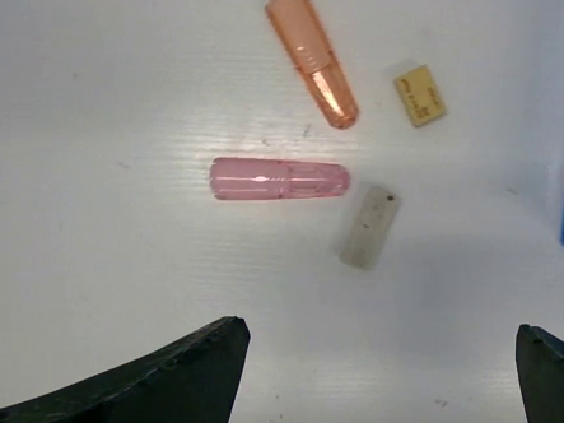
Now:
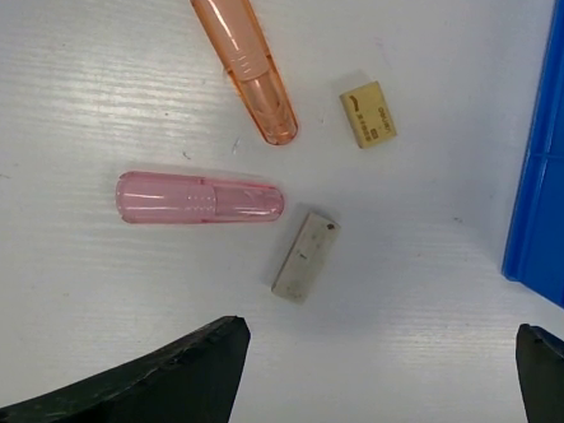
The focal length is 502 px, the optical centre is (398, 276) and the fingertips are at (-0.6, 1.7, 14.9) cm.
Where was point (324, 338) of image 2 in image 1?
[389, 305]
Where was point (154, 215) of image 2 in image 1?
[240, 194]
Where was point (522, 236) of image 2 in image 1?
out of view
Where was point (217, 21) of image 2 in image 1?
[287, 26]
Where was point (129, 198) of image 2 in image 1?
[219, 180]
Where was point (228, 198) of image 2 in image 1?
[300, 176]
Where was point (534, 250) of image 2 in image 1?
out of view
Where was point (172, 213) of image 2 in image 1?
[254, 192]
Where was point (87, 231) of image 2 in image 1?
[188, 210]
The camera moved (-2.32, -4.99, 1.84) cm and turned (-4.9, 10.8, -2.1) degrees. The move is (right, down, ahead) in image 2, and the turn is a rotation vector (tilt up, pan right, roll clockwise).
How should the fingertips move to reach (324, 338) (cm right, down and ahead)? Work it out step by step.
In image 1: (389, 305)
Lens distortion: small
Corrected for the turn = (389, 305) rotated by (4.9, -10.8, 2.1) degrees = (293, 260)
Shift in y = 260 - 338 = -78 px
Pixels from centre = 260 - 276 = -16 px
Depth = (focal length * move down - pixels from centre * move ahead) / shift = (502 * (-4.99) - (-16) * 1.84) / (-78) = (-2504.98 - (-29.44)) / (-78) = -2475.54 / (-78) = 31.7 cm
Right of the camera = (x - centre x) * depth / focal length = (324 - 398) * 31.7 / 502 = -4.7 cm
Down from the camera = (y - centre y) * depth / focal length = (338 - 276) * 31.7 / 502 = 3.9 cm
From the fingertips = (right, down, depth) - fingertips = (-4.7, 3.9, 31.7) - (-0.6, 1.7, 14.9) = (-4.1, 2.2, 16.8) cm
Would closing now pinch that exact spot? no
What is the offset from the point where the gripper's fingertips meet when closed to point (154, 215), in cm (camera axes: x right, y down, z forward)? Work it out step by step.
In image 1: (240, 194)
Lens distortion: small
Corrected for the turn = (240, 194) rotated by (4.9, -10.8, 2.1) degrees = (128, 132)
Shift in y = 132 - 215 = -83 px
Pixels from centre = 132 - 276 = -144 px
Depth = (focal length * move down - pixels from centre * move ahead) / shift = (502 * (-4.99) - (-144) * 1.84) / (-83) = (-2504.98 - (-264.96)) / (-83) = -2240.02 / (-83) = 27.0 cm
Right of the camera = (x - centre x) * depth / focal length = (154 - 398) * 27.0 / 502 = -13.1 cm
Down from the camera = (y - centre y) * depth / focal length = (215 - 276) * 27.0 / 502 = -3.3 cm
From the fingertips = (right, down, depth) - fingertips = (-13.1, -3.3, 27.0) - (-0.6, 1.7, 14.9) = (-12.5, -5.0, 12.1) cm
Would closing now pinch that exact spot? no
